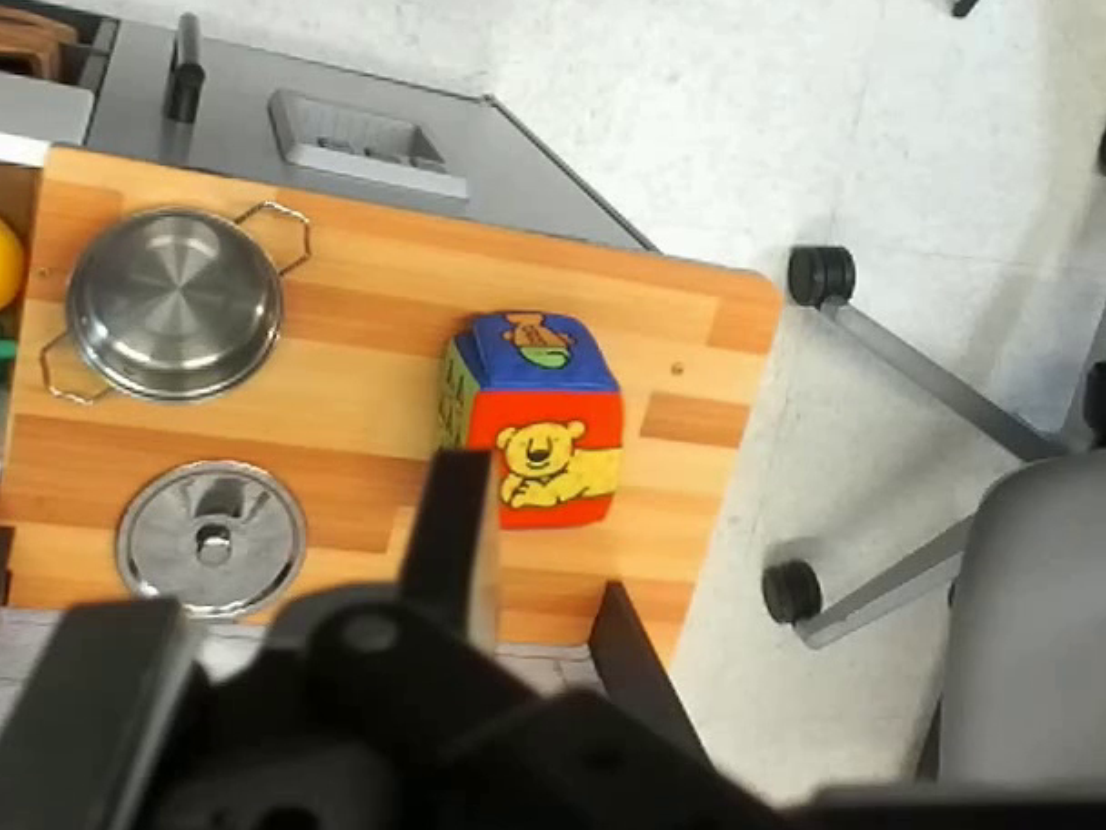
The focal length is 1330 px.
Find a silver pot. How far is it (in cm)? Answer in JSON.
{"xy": [177, 304], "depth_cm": 62.9}
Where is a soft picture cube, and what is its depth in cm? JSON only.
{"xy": [535, 419], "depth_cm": 62.4}
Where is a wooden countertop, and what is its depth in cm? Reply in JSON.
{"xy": [362, 495], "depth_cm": 73.2}
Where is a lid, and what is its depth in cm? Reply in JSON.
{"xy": [210, 539], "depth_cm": 70.9}
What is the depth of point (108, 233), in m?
0.62
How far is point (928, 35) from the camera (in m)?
1.49
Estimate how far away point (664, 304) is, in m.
0.74
